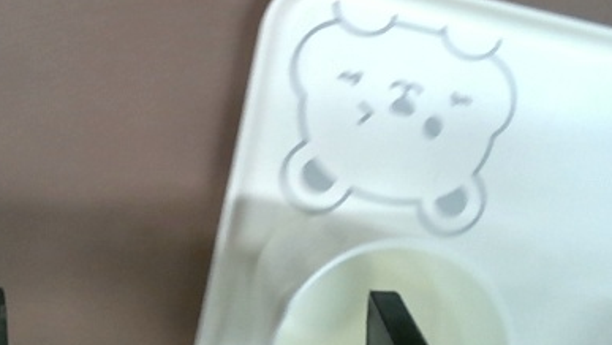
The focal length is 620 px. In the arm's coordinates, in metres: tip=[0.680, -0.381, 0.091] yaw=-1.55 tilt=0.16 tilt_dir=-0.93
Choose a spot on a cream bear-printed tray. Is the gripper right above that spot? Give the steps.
Cream bear-printed tray: at (498, 163)
Going straight down, the gripper lands at: (172, 243)
Gap right in the picture: about 0.143 m
Gap up in the picture: about 0.030 m
Picture right, in the arm's axes = (cos(yaw), sin(yaw)) = (cos(-1.55), sin(-1.55)) = (0.021, -1.000)
Picture up, in the arm's axes = (-sin(yaw), cos(yaw)) = (1.000, 0.021)
Move = gap right * picture right + gap up * picture up = 0.143 * (0.021, -1.000) + 0.030 * (1.000, 0.021) = (0.033, -0.142) m
Target = tip + move = (0.680, -0.381) + (0.033, -0.142) = (0.713, -0.523) m
Distance to move = sqrt(0.033^2 + (-0.142)^2) = 0.146 m
Lined up (within 0.02 m)? 0.146 >= 0.02, so no
